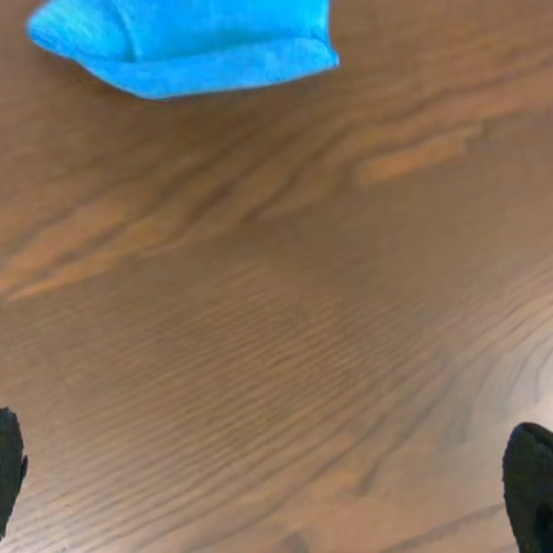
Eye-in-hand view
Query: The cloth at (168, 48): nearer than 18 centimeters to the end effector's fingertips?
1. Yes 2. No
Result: 2
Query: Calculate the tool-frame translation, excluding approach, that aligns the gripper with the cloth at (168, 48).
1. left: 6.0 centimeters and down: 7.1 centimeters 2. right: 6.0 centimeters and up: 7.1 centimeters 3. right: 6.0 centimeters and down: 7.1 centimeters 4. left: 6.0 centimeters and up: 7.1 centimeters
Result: 4
